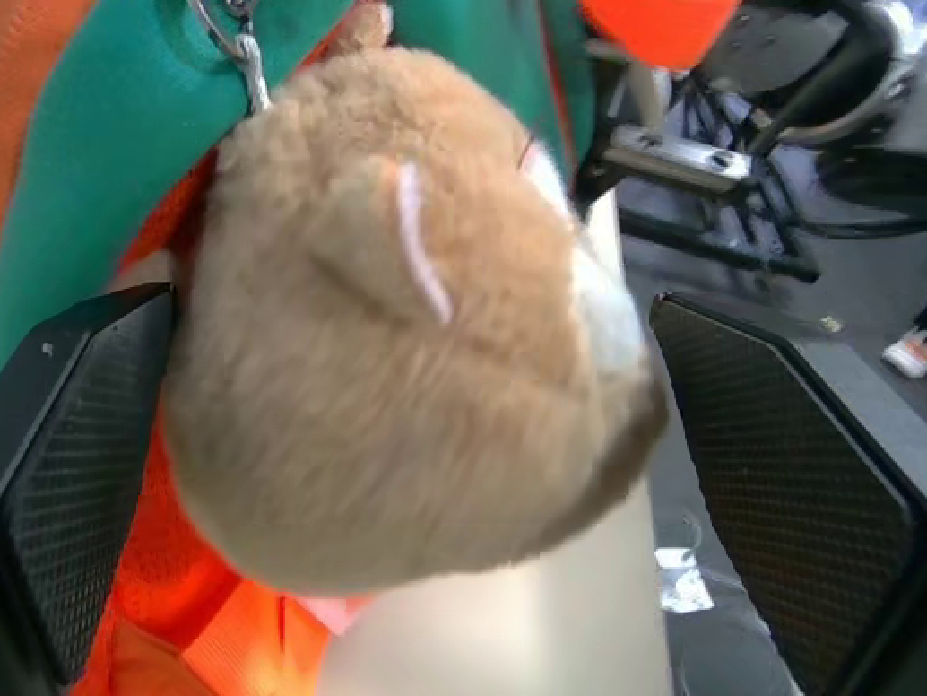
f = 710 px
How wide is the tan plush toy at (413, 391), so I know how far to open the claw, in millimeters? 62 millimeters.
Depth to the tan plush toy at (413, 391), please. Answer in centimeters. 8 centimeters.
